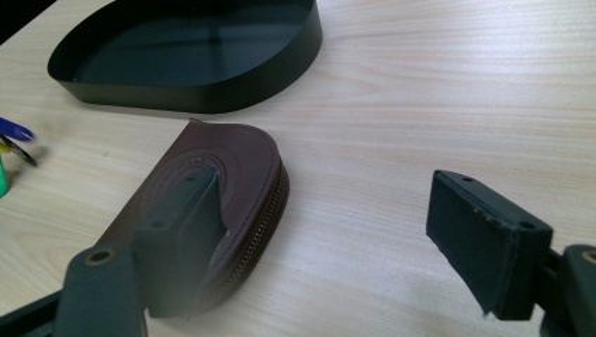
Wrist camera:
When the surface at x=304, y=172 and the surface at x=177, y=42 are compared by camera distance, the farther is the surface at x=177, y=42.
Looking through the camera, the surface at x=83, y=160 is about 25.2 cm away.
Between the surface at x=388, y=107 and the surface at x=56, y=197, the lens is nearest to the surface at x=388, y=107.
